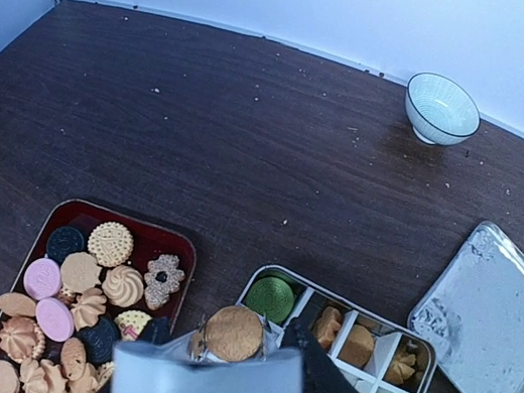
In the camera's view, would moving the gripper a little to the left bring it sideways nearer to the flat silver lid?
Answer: no
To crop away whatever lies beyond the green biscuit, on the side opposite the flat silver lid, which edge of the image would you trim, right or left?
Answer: left
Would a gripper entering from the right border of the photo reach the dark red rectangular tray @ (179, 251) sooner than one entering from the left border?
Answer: no
